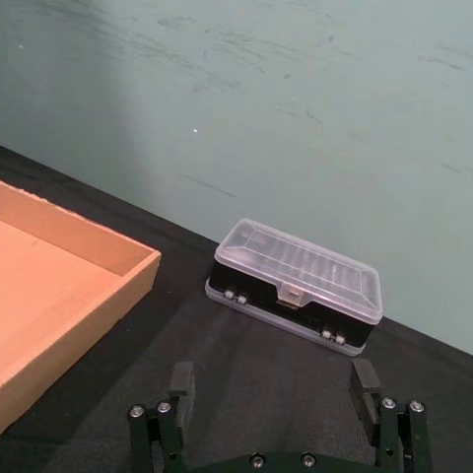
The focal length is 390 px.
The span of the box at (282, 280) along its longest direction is 0.15 m.
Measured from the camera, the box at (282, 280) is 0.34 m away.
